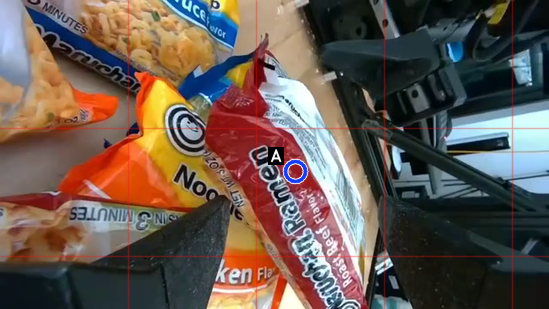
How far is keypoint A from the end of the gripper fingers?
0.014 metres.

